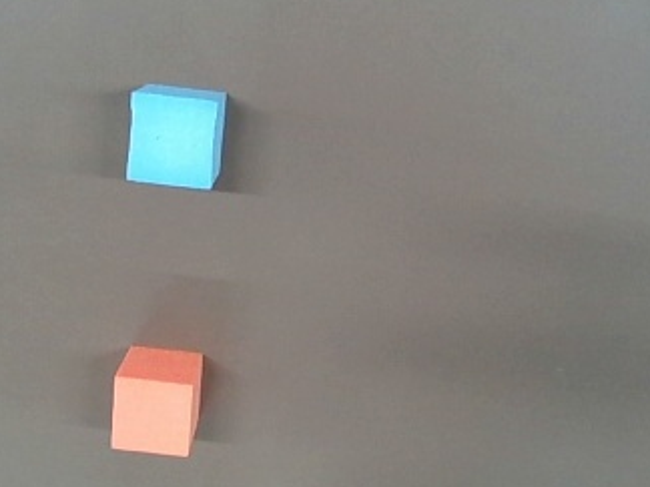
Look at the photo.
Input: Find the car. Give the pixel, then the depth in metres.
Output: This photo doesn't show any car.
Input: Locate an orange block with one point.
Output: x=157, y=403
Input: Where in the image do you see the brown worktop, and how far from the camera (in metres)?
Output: x=598, y=163, 0.60 m
